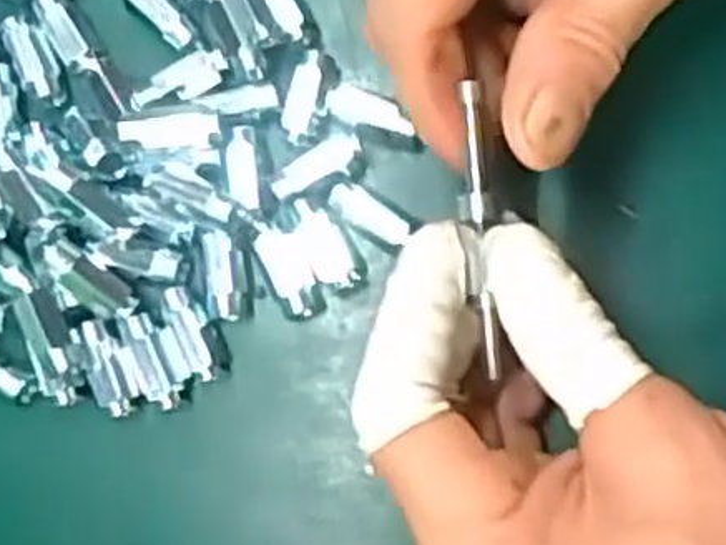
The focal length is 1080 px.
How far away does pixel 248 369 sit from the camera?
0.31 m

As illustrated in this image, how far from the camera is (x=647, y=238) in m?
0.29

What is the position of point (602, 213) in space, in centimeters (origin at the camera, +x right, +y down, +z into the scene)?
(6.6, -1.6, 29.0)

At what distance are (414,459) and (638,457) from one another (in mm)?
47

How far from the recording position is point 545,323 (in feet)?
0.80

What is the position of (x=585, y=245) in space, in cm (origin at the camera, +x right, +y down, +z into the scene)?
(6.1, -0.8, 29.0)

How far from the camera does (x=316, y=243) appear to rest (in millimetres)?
298

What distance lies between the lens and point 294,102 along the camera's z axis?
30.1 cm

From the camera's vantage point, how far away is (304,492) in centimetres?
30.0

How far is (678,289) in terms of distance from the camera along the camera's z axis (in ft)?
0.94

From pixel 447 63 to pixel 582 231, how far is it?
6.7cm

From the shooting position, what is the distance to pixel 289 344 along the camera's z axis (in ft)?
1.00

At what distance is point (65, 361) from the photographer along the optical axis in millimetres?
295

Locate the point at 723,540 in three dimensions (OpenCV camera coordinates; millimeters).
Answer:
(73, 53, 216)
